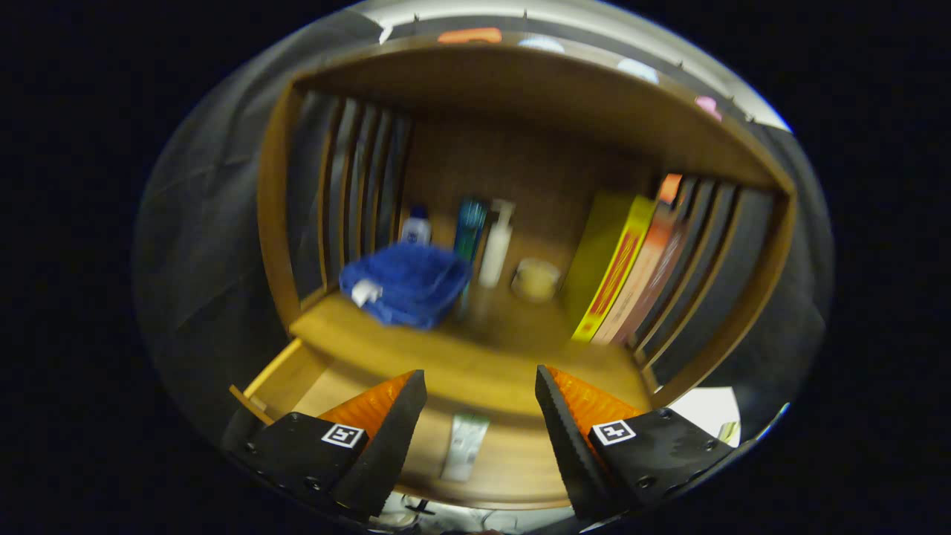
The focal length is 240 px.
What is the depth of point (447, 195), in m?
0.522
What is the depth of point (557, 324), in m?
0.432
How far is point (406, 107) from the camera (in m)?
0.352
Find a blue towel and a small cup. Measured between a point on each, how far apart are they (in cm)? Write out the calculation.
Blue towel: at (407, 279), depth ≈ 36.5 cm
Small cup: at (536, 273), depth ≈ 48.0 cm
Offset across the image ≈ 22.6 cm
Depth offset = 48.0 − 36.5 = 11.5 cm
Distance = √(offset across the image² + depth offset²) = √(22.6² + 11.5²) = 25.4 cm
